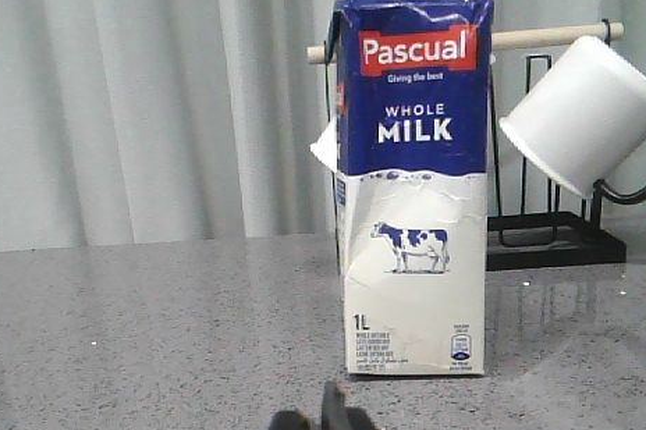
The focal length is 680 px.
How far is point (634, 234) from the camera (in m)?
0.616
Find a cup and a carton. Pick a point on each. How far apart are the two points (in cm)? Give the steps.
Cup: pixel (595, 107), depth ≈ 47.6 cm
Carton: pixel (412, 52), depth ≈ 31.7 cm
Difference in the image plane ≈ 15.0 cm
Depth difference = 47.6 - 31.7 = 15.9 cm
Straight-line distance = √(difference in the image plane² + depth difference²) = √(15.0² + 15.9²) = 21.9 cm
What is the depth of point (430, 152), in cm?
33.0
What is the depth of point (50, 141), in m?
0.697
